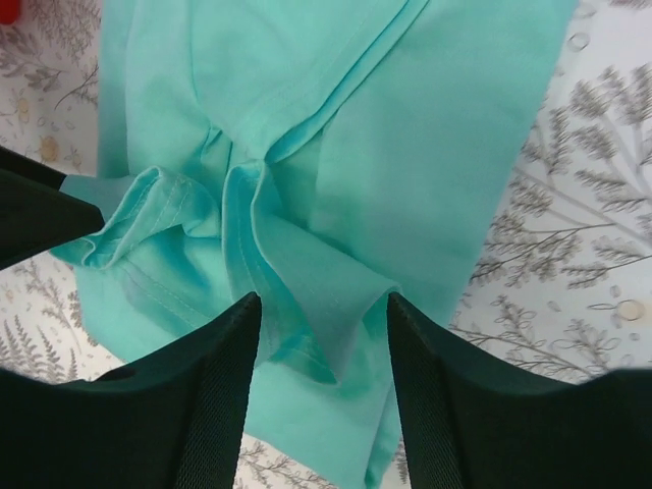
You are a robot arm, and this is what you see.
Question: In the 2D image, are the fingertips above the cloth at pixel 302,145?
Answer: No.

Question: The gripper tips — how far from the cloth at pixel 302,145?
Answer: 3.2 inches.

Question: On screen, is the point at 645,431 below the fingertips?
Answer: Yes.

